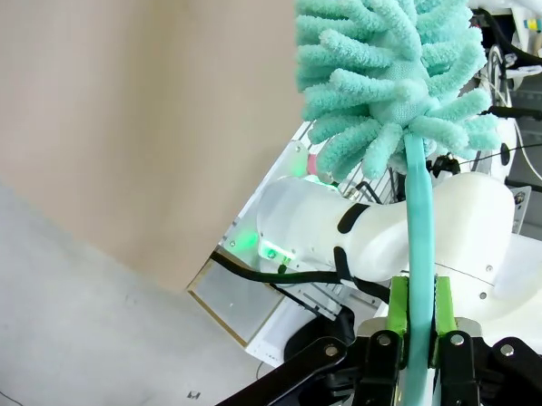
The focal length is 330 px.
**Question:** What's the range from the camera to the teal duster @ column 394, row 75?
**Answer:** Its depth is about 4.8 inches.

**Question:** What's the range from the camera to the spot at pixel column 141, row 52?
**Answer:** Its depth is about 12.5 inches.

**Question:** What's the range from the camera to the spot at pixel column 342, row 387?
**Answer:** Its depth is about 3.7 inches.

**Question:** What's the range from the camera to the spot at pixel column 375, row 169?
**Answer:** Its depth is about 4.8 inches.

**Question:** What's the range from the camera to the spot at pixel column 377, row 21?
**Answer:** Its depth is about 4.5 inches.

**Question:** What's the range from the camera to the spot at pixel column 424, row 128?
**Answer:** Its depth is about 4.6 inches.

